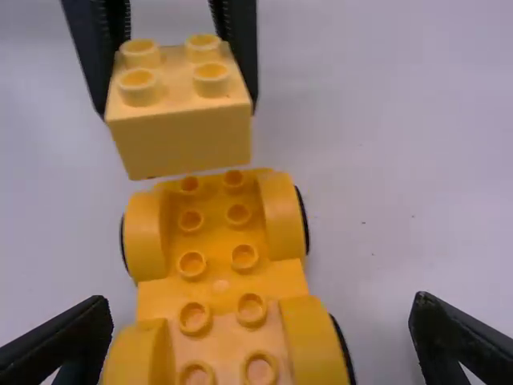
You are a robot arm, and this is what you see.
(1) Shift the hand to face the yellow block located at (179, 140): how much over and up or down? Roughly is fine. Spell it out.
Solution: left by two centimetres, then up by five centimetres
